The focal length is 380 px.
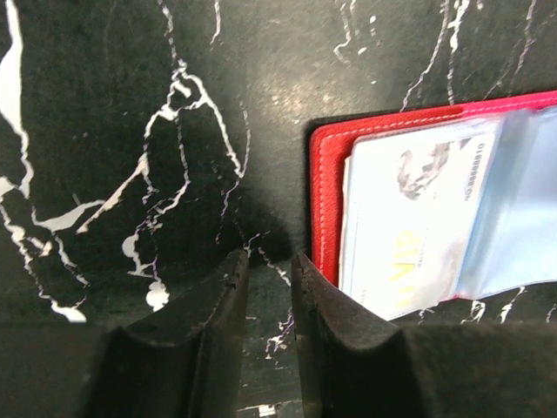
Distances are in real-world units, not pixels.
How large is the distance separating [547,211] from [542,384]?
6.53 inches

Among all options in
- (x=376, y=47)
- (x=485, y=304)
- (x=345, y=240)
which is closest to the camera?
(x=376, y=47)

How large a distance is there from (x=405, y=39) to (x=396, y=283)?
9.8 centimetres

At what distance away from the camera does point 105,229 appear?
0.421ft

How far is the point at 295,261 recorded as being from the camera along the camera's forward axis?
0.141 meters

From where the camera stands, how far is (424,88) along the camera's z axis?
13.1cm

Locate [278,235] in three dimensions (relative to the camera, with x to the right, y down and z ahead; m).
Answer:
(0.000, 0.010, 0.148)

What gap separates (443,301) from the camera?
185 mm

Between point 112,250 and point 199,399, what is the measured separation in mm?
82

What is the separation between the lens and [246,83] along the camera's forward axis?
0.377 feet

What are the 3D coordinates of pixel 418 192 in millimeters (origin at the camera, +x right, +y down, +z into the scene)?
(52, -6, 141)

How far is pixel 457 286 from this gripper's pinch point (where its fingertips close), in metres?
0.098

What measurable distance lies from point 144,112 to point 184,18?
2.9cm

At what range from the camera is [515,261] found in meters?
0.179

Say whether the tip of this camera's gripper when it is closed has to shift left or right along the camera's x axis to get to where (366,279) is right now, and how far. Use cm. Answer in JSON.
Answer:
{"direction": "right", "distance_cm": 4.1}

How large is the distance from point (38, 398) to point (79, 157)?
0.099 metres

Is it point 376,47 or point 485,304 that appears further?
point 485,304

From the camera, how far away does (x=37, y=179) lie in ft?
0.373

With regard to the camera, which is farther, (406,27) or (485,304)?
(485,304)

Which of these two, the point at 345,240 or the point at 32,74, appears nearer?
the point at 32,74

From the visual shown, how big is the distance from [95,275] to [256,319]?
0.071 meters

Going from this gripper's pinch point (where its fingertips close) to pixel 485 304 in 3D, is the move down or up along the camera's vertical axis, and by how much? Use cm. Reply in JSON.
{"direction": "down", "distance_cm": 3.5}

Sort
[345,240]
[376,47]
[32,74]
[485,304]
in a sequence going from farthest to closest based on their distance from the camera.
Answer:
[485,304], [345,240], [376,47], [32,74]

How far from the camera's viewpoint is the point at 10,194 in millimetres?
114

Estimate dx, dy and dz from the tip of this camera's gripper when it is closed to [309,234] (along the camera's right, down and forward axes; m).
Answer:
(0.017, -0.009, 0.003)

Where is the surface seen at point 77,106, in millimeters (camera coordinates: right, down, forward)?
(-57, -29, 106)

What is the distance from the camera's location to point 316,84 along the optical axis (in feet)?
0.396
